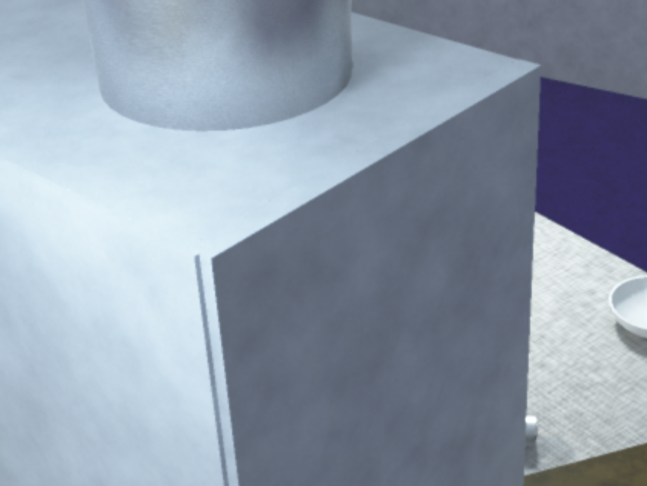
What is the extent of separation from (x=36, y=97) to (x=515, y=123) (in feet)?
1.014

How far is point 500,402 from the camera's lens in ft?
2.917

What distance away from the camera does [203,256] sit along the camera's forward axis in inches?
23.61

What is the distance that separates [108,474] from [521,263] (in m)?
0.316

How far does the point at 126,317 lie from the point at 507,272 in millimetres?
288

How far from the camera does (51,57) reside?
2.710 feet

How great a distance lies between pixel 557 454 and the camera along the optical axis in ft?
4.015

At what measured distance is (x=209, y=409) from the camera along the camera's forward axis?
2.147ft

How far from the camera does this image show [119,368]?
0.706 metres

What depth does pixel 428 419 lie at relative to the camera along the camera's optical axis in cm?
81.4

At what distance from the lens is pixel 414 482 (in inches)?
32.63

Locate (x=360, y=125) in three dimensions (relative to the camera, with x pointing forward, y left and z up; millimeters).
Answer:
(714, -22, 71)

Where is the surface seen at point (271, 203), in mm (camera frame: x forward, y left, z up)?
(639, 28, 21)

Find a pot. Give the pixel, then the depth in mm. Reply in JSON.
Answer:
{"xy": [194, 26], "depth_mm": 681}

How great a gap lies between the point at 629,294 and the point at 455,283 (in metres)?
0.706
